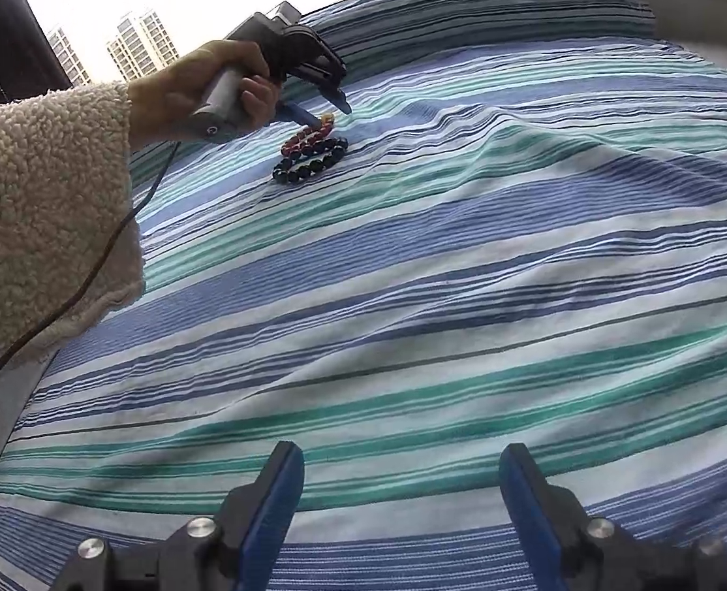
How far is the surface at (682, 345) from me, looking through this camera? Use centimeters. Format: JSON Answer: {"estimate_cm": 13.1}
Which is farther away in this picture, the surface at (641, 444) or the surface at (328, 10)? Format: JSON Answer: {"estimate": "surface at (328, 10)"}
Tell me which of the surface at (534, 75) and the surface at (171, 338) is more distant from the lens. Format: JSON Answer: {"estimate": "surface at (534, 75)"}
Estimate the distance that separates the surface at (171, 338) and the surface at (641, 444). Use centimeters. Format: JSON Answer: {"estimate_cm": 29.2}
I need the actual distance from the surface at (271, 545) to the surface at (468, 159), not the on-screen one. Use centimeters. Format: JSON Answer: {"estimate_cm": 27.9}
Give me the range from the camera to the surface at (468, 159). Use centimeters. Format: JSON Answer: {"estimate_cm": 28.4}
